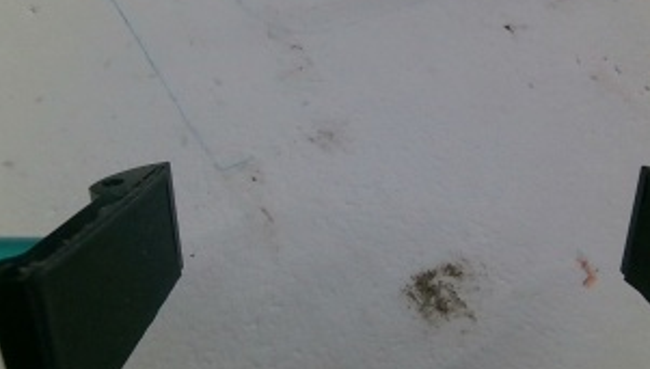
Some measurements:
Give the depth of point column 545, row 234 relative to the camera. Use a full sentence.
The distance between the camera and point column 545, row 234 comes out to 6.8 inches.
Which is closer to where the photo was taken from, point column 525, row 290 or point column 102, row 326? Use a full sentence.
Measured from the camera, the closer of point column 525, row 290 and point column 102, row 326 is point column 102, row 326.
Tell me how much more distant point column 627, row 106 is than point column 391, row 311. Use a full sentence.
Along the viewing axis, point column 627, row 106 lies beyond point column 391, row 311 by 2.7 inches.
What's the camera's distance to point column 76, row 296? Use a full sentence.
The distance from the camera to point column 76, row 296 is 2.5 inches.
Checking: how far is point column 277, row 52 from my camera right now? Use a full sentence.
The camera sees point column 277, row 52 at a depth of 8.7 inches.
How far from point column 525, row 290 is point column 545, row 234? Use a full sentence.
The distance of point column 545, row 234 from point column 525, row 290 is about 1.0 inches.
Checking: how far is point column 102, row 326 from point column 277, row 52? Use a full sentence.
A string stretched from point column 102, row 326 to point column 277, row 52 would measure 6.8 inches.
